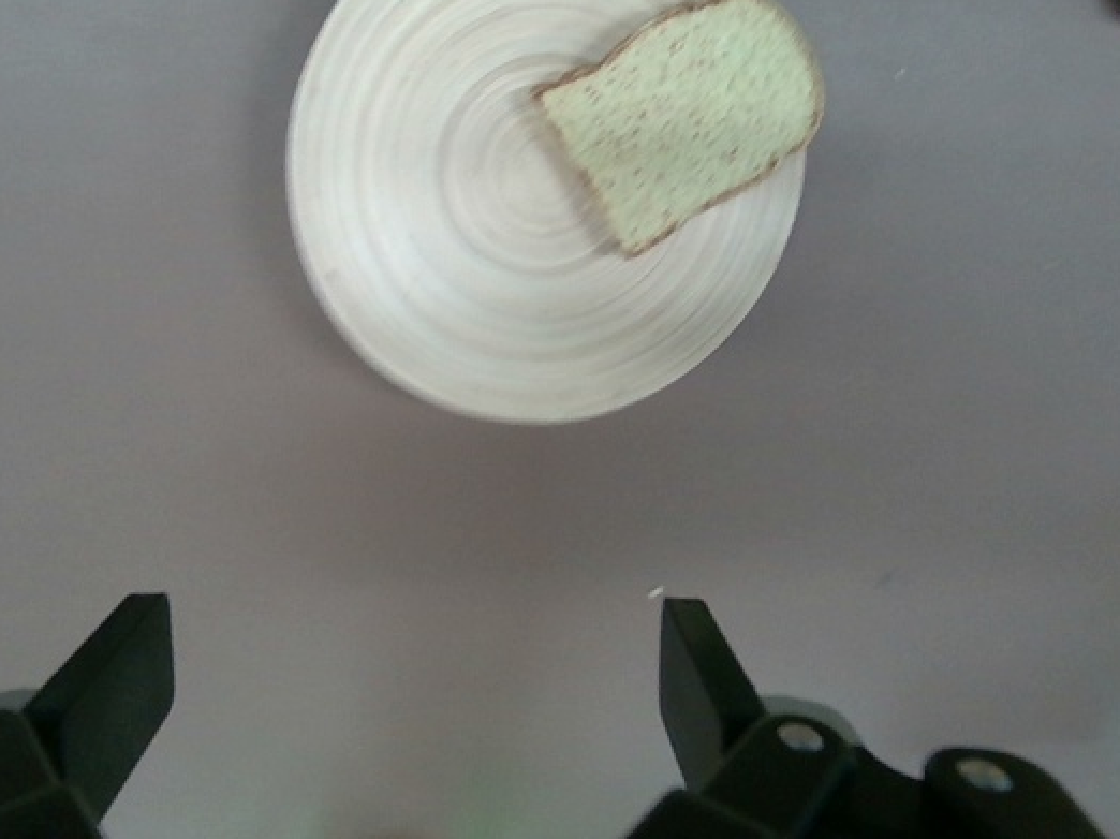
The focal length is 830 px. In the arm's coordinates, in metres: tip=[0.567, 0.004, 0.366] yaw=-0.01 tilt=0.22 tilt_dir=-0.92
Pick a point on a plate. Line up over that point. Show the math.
Plate: at (464, 265)
Spot straight below the gripper: (372, 290)
Gap right in the image ≈ 0.057 m
Gap up in the image ≈ 0.012 m
Image right, in the arm's axes = (cos(yaw), sin(yaw)) = (cos(-0.01), sin(-0.01)) = (1.000, -0.010)
Image up, in the arm's axes = (-sin(yaw), cos(yaw)) = (0.010, 1.000)
Move = gap right · image right + gap up · image up = 0.057 · (1.000, -0.010) + 0.012 · (0.010, 1.000) = (0.057, 0.011) m
Target = tip + move = (0.567, 0.004) + (0.057, 0.011) = (0.624, 0.015) m
Distance to move = √(0.057² + 0.011²) = 0.058 m
Lined up already (within 0.02 m)? 0.058 ≥ 0.02, so no
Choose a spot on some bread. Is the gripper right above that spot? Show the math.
Bread: at (706, 97)
Spot straight below the gripper: (372, 290)
Gap right in the image ≈ 0.192 m
Gap up in the image ≈ 0.109 m
Image right, in the arm's axes = (cos(yaw), sin(yaw)) = (cos(-0.01), sin(-0.01)) = (1.000, -0.010)
Image up, in the arm's axes = (-sin(yaw), cos(yaw)) = (0.010, 1.000)
Move = gap right · image right + gap up · image up = 0.192 · (1.000, -0.010) + 0.109 · (0.010, 1.000) = (0.193, 0.107) m
Target = tip + move = (0.567, 0.004) + (0.193, 0.107) = (0.760, 0.111) m
Distance to move = √(0.193² + 0.107²) = 0.221 m
Lined up (within 0.02 m)? 0.221 ≥ 0.02, so no
